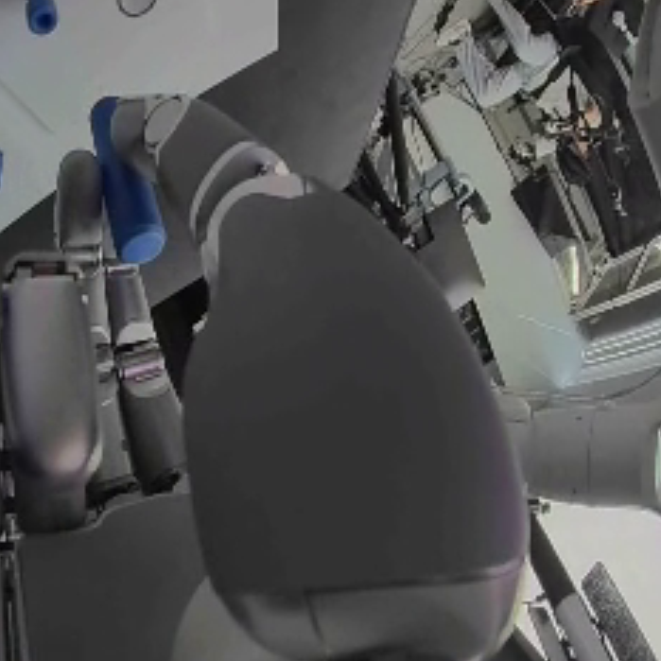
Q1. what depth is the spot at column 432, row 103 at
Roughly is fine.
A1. 305 centimeters

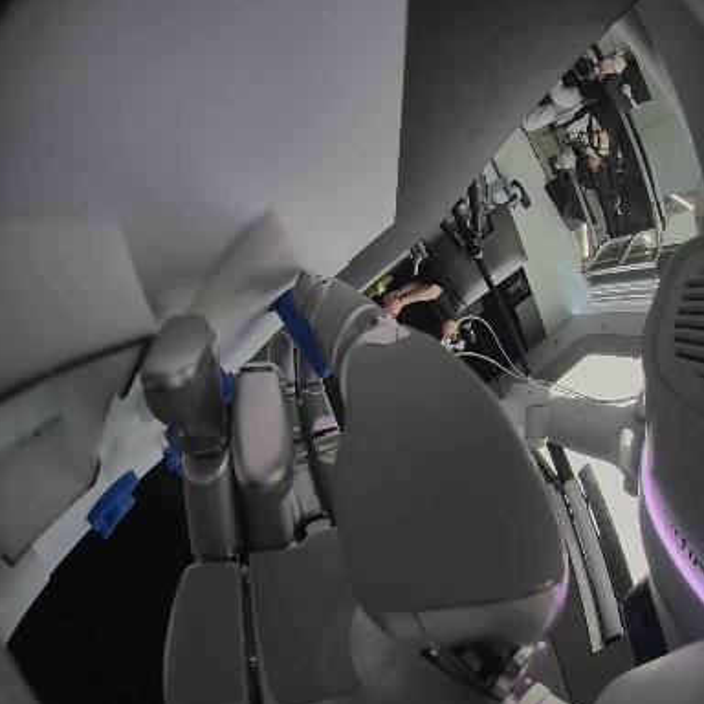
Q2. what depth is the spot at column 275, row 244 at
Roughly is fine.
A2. 9 centimeters

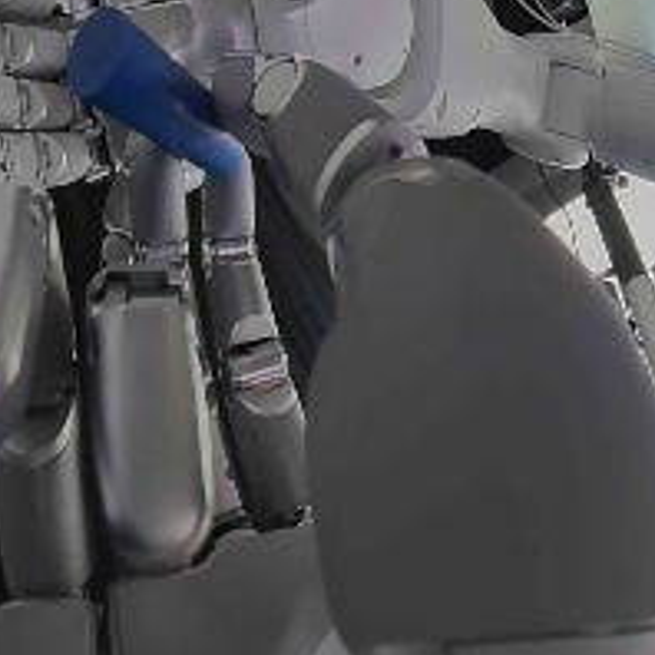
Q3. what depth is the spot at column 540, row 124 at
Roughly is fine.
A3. 39 centimeters

